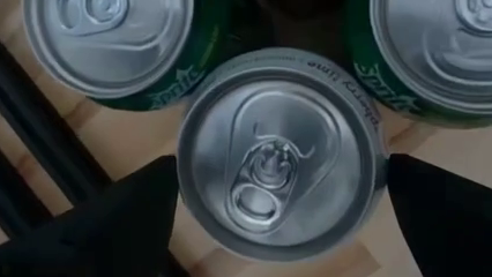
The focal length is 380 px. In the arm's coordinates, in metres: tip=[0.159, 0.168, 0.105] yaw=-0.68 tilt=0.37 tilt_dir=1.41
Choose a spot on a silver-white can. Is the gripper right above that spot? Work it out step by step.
Silver-white can: at (282, 149)
Going straight down, the gripper lands at: (279, 173)
Offset right in the image ≈ 0.002 m
Offset up in the image ≈ 0.008 m
Image right, in the arm's axes = (cos(yaw), sin(yaw)) = (cos(-0.68), sin(-0.68)) = (0.778, -0.629)
Image up, in the arm's axes = (-sin(yaw), cos(yaw)) = (0.629, 0.778)
Move = offset right × image right + offset up × image up = 0.002 × (0.778, -0.629) + 0.008 × (0.629, 0.778) = (0.007, 0.005) m
New position = tip + move = (0.159, 0.168) + (0.007, 0.005) = (0.166, 0.173) m
Length of the move = √(0.007² + 0.005²) = 0.009 m
Lined up (within 0.02 m)? 0.009 < 0.02, so yes
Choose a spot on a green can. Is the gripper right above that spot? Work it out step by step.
Green can: at (131, 4)
Going straight down, the gripper lands at: (279, 173)
Offset right in the image ≈ -0.040 m
Offset up in the image ≈ 0.049 m
Image right, in the arm's axes = (cos(yaw), sin(yaw)) = (cos(-0.68), sin(-0.68)) = (0.778, -0.629)
Image up, in the arm's axes = (-sin(yaw), cos(yaw)) = (0.629, 0.778)
Move = offset right × image right + offset up × image up = -0.040 × (0.778, -0.629) + 0.049 × (0.629, 0.778) = (0.000, 0.063) m
New position = tip + move = (0.159, 0.168) + (0.000, 0.063) = (0.159, 0.231) m
Length of the move = √(0.000² + 0.063²) = 0.063 m
Lined up (within 0.02 m)? 0.063 ≥ 0.02, so no
